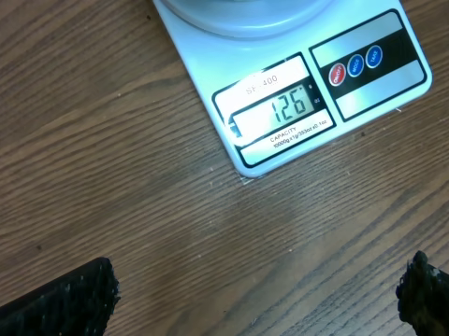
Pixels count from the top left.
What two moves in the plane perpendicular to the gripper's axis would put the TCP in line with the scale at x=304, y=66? right 2.7 cm, up 4.4 cm
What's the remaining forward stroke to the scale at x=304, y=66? 14.3 cm
